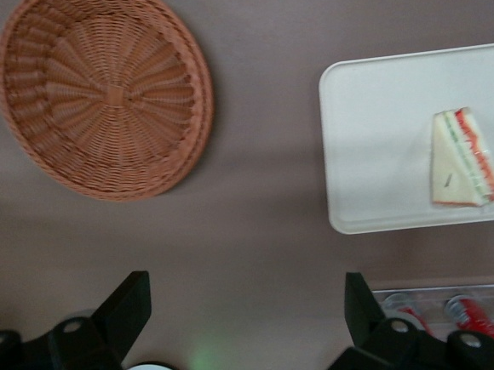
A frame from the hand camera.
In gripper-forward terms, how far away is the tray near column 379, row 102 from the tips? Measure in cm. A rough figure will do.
34

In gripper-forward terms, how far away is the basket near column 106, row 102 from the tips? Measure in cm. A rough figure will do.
34

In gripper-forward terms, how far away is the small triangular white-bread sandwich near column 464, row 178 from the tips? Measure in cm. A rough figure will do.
27

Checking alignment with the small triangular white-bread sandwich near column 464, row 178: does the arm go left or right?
right

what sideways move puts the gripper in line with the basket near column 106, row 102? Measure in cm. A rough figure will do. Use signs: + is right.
-23

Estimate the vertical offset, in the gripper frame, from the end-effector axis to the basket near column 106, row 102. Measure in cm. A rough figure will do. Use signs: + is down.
-10

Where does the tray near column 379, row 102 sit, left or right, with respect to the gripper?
right

